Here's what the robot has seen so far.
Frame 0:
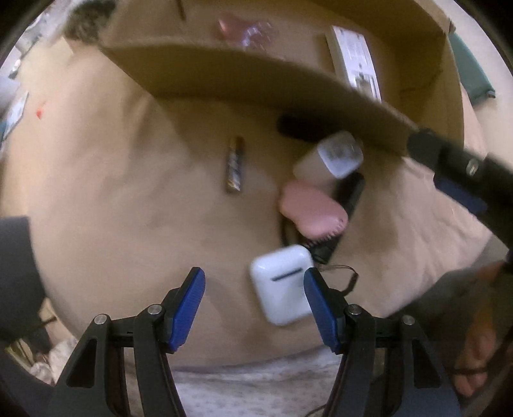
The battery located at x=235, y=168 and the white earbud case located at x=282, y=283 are 8.6 centimetres apart.
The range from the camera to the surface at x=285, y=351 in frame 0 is 14.7 centimetres.
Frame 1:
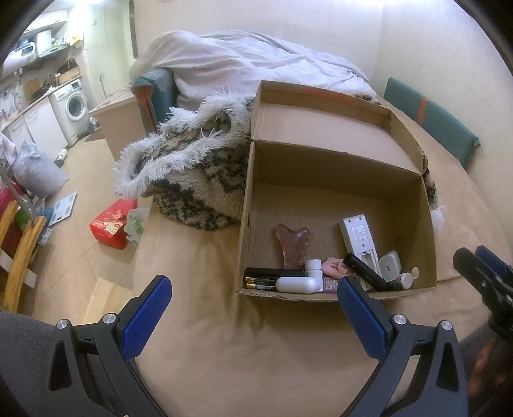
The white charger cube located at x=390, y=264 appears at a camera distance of 24.8 centimetres.
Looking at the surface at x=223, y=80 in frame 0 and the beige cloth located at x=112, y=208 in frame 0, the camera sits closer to the surface at x=223, y=80 in frame 0.
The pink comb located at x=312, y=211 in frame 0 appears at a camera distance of 13.4 centimetres.
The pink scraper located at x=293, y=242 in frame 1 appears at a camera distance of 28.7 centimetres.
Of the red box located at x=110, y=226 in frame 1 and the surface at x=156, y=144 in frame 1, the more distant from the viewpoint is the red box located at x=110, y=226 in frame 1.
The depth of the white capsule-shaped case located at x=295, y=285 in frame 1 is 22.4 centimetres.
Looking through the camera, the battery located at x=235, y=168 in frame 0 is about 13.8 centimetres away.
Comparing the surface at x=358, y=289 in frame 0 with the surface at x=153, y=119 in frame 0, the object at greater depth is the surface at x=358, y=289 in frame 0.
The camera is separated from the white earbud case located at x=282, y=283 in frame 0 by 12.3 centimetres.
